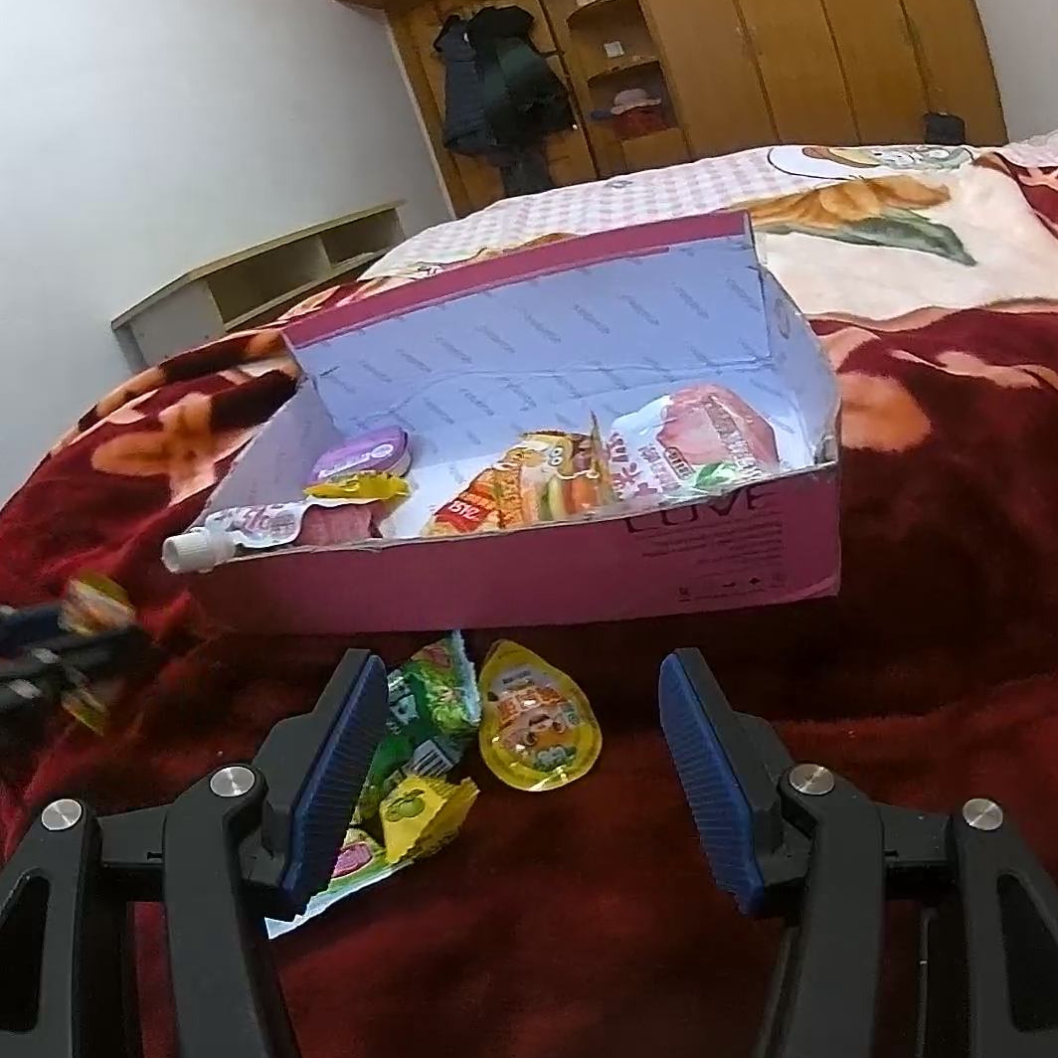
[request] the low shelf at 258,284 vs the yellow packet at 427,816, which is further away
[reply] the low shelf
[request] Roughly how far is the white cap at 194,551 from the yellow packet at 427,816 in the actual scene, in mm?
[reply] 136 mm
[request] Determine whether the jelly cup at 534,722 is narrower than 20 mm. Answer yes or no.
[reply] no
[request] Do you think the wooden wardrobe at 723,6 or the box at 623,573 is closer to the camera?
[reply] the box
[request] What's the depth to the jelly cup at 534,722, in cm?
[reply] 17.9 cm
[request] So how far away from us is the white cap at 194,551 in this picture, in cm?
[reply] 21.3 cm
